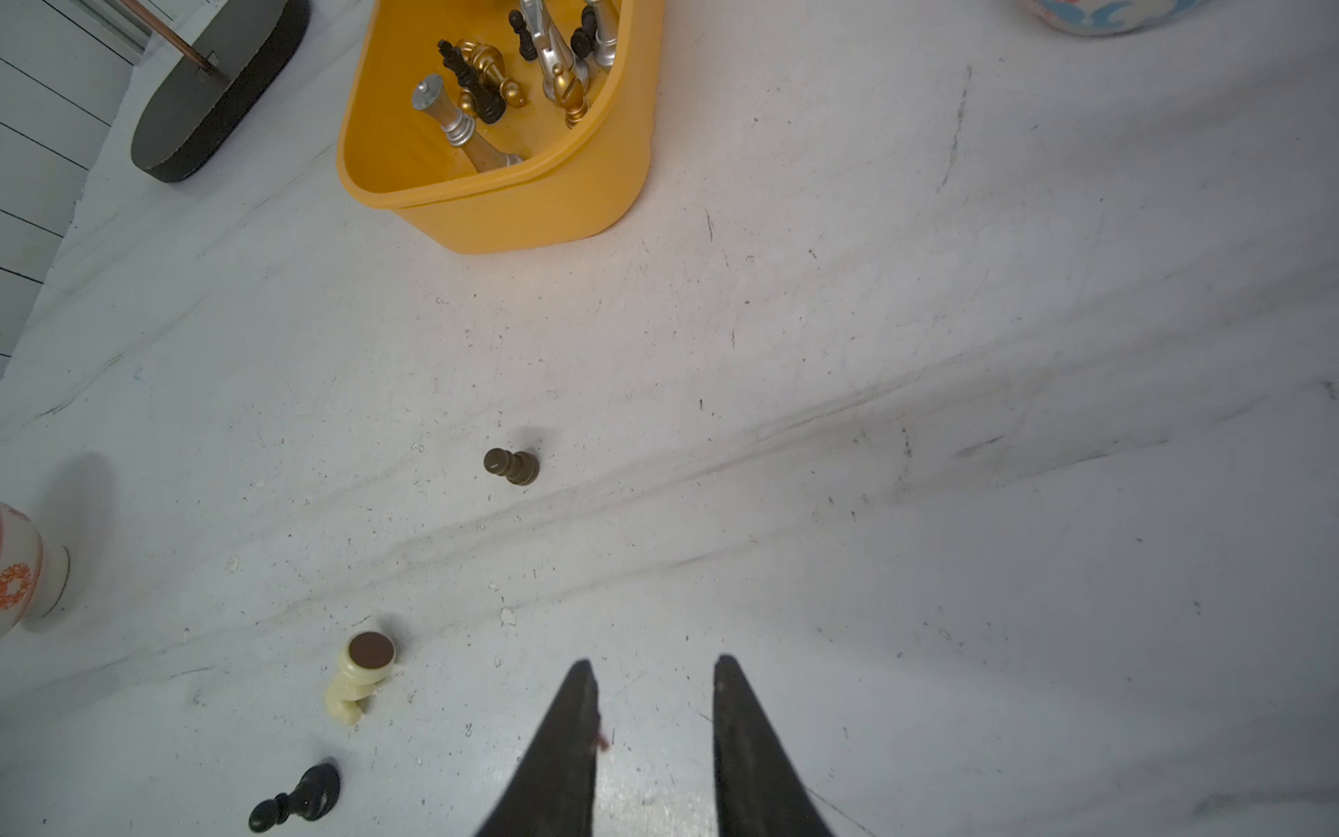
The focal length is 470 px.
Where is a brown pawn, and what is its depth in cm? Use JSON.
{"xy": [512, 465], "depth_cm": 21.7}
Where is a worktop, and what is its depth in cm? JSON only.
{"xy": [941, 362], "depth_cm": 18.4}
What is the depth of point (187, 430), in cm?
33.9
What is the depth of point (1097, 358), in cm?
16.8
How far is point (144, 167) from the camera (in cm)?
42.7
